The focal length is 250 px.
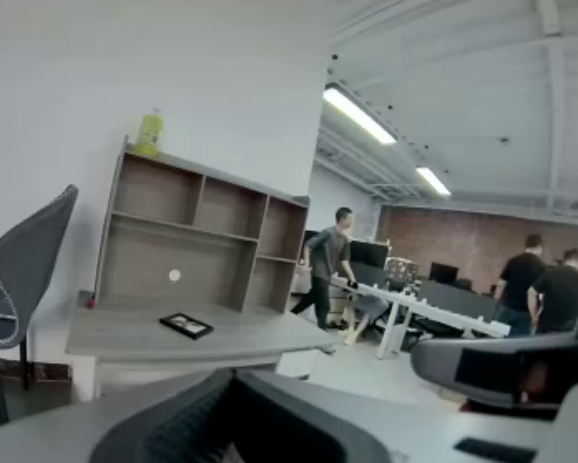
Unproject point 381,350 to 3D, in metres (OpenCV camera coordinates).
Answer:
(1.166, 1.420, 2.888)

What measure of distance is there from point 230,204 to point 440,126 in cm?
333.9

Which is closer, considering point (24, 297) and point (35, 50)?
point (24, 297)

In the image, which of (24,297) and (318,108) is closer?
(24,297)

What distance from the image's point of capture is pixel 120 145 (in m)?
0.789

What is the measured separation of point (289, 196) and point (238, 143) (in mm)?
364

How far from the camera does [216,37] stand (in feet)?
3.271

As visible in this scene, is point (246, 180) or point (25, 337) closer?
point (25, 337)

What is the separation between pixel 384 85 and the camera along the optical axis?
264.0 cm

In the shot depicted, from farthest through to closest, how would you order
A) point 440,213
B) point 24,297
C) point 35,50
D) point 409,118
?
1. point 440,213
2. point 409,118
3. point 35,50
4. point 24,297

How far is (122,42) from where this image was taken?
2.403ft

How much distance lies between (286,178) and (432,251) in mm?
5318

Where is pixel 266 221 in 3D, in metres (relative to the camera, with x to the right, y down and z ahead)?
(-0.111, -0.051, 1.274)

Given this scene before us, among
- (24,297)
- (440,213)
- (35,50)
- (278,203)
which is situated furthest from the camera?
(440,213)

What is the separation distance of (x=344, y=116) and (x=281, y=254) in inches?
113.06

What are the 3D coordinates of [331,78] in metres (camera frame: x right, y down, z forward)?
(0.543, -1.750, 2.734)

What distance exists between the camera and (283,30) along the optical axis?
1.239 m

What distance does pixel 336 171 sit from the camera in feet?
16.772

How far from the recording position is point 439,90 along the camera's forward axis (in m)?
2.471

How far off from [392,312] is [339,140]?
2719 millimetres

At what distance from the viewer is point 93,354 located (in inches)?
17.21

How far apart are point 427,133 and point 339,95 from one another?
193.9cm

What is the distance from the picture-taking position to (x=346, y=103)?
233.9 centimetres
